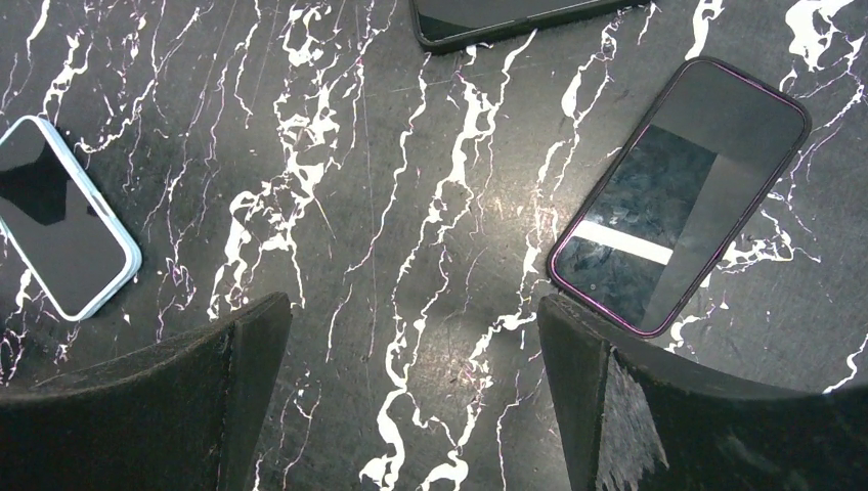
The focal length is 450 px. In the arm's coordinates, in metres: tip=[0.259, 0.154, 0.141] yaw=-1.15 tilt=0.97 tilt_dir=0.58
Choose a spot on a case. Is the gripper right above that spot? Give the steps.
Case: at (58, 145)
Going straight down, the gripper lands at: (465, 293)
Offset right in the picture ≈ -0.298 m
Offset up in the picture ≈ 0.108 m
Picture right, in the arm's axes = (cos(yaw), sin(yaw)) = (cos(-1.15), sin(-1.15)) = (0.408, -0.913)
Picture up, in the arm's axes = (-sin(yaw), cos(yaw)) = (0.913, 0.408)
Move = offset right · picture right + offset up · picture up = -0.298 · (0.408, -0.913) + 0.108 · (0.913, 0.408) = (-0.023, 0.316) m
New position = tip + move = (0.259, 0.154) + (-0.023, 0.316) = (0.236, 0.470) m
Length of the move = √((-0.023)² + 0.316²) = 0.317 m
Lined up (within 0.02 m)? 0.317 ≥ 0.02, so no
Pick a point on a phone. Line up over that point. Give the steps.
Phone: at (679, 191)
Going straight down, the gripper lands at: (465, 293)
Offset right in the picture ≈ 0.120 m
Offset up in the picture ≈ 0.056 m
Picture right, in the arm's axes = (cos(yaw), sin(yaw)) = (cos(-1.15), sin(-1.15)) = (0.408, -0.913)
Picture up, in the arm's axes = (-sin(yaw), cos(yaw)) = (0.913, 0.408)
Move = offset right · picture right + offset up · picture up = 0.120 · (0.408, -0.913) + 0.056 · (0.913, 0.408) = (0.100, -0.087) m
New position = tip + move = (0.259, 0.154) + (0.100, -0.087) = (0.359, 0.067) m
Length of the move = √(0.100² + (-0.087)²) = 0.133 m
Lined up to begin with (within 0.02 m)? 0.133 ≥ 0.02, so no
